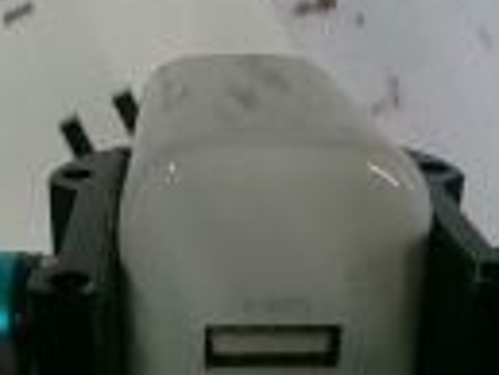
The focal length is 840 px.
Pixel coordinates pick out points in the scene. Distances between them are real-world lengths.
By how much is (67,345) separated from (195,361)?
0.015 m

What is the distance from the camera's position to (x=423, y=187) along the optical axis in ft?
0.299

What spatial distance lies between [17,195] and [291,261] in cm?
12.1

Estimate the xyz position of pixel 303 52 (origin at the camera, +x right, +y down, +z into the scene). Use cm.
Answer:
(1.4, -3.7, 23.5)

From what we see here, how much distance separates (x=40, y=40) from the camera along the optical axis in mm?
197

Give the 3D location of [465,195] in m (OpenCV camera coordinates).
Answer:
(0.059, 0.002, 0.240)

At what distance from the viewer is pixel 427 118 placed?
0.240 meters

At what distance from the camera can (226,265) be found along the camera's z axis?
0.087 metres

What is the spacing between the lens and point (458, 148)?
24.0 centimetres

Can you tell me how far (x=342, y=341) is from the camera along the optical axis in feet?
0.298

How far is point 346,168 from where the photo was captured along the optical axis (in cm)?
8.7

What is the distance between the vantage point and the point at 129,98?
19.9 cm

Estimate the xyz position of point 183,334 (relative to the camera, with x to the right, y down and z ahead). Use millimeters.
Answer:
(-7, 16, 88)

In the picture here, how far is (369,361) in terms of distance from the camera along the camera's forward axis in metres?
0.092
